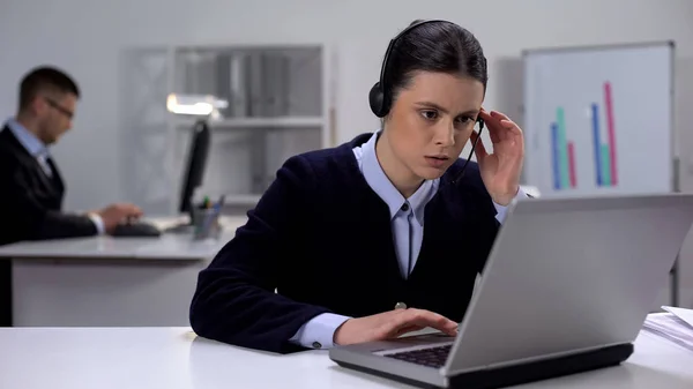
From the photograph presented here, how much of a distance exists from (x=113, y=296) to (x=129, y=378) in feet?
6.59

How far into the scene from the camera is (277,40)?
4.98 metres

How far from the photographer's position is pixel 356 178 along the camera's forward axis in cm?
147

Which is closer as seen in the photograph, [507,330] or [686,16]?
[507,330]

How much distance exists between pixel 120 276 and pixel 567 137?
9.28 ft

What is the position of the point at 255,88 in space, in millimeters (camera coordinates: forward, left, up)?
(4812, 529, 620)

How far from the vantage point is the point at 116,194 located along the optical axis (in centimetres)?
503

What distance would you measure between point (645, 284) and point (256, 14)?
14.0 feet

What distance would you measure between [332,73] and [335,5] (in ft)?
1.35

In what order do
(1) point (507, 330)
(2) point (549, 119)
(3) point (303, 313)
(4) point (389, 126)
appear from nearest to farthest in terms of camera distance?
(1) point (507, 330)
(3) point (303, 313)
(4) point (389, 126)
(2) point (549, 119)

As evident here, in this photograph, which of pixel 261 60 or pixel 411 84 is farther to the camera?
pixel 261 60

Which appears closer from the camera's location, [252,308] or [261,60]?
[252,308]

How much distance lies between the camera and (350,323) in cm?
115

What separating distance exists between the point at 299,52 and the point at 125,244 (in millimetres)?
2116

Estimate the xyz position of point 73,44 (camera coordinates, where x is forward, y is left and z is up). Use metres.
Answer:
(5.03, 1.66, 0.91)

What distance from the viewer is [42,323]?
9.54 feet

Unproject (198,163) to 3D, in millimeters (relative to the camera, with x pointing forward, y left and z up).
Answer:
(3527, 635, 133)

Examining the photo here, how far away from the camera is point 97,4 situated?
16.5 ft

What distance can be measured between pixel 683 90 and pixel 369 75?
1844mm

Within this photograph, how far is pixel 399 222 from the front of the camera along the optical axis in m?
1.45

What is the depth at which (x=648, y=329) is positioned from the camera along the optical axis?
129cm

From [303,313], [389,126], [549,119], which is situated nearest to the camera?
[303,313]

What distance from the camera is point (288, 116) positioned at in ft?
16.0
